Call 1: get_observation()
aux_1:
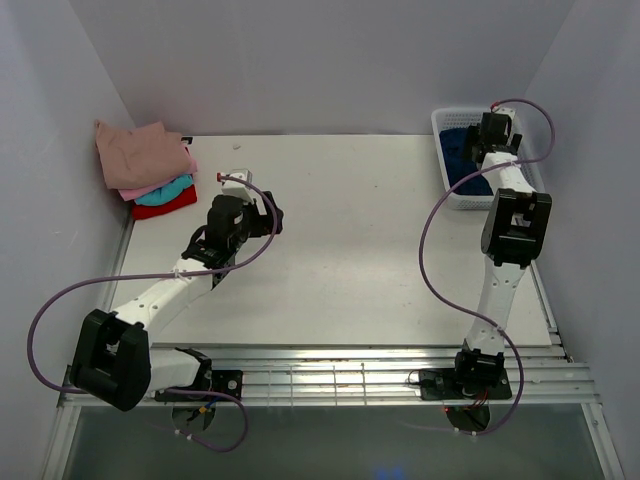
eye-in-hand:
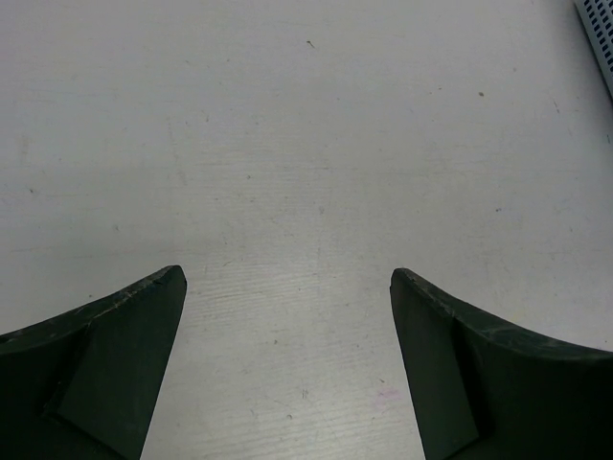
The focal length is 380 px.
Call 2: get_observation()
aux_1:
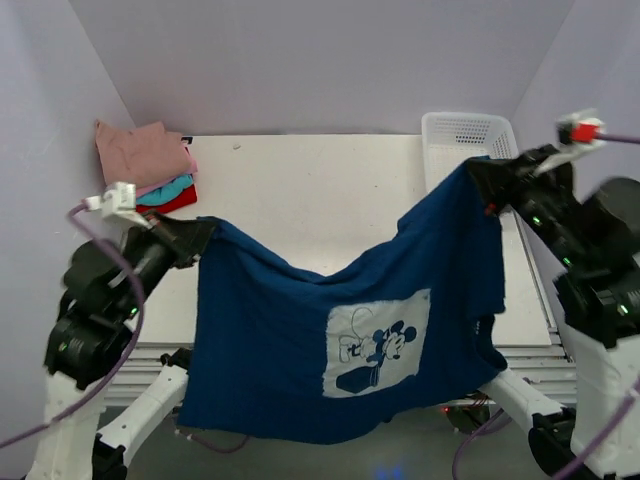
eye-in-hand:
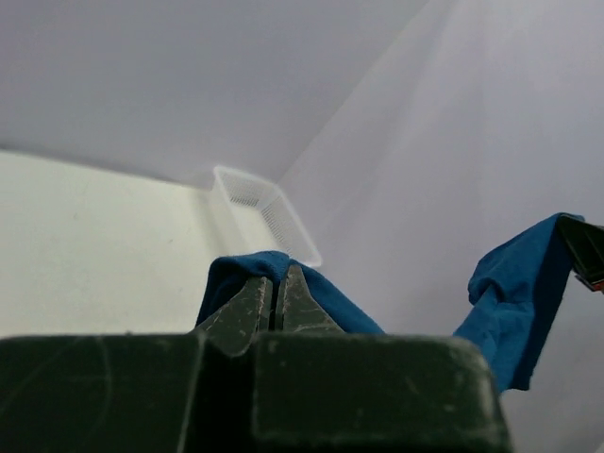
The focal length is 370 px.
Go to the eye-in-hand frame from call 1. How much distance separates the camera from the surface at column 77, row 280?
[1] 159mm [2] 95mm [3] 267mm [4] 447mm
3
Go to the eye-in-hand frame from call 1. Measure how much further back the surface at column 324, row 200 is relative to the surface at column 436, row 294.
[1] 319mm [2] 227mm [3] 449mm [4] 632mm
2
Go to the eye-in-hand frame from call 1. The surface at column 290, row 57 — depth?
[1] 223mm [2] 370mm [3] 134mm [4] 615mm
2
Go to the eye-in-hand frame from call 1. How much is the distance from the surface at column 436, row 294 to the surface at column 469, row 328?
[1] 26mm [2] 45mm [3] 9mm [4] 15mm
1
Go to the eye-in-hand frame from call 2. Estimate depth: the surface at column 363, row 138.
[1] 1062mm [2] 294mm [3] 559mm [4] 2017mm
1
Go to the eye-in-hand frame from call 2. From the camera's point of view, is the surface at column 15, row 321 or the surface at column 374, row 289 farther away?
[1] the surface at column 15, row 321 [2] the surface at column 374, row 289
2
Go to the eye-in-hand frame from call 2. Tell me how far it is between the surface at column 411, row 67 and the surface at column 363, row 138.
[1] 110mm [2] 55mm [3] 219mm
3
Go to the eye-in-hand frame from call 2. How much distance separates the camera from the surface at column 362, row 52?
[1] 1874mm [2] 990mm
2
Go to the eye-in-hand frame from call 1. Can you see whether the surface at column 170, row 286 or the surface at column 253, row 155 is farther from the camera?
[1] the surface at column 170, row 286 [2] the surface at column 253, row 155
2
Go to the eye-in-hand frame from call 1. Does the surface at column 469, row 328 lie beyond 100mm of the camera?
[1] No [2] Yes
1
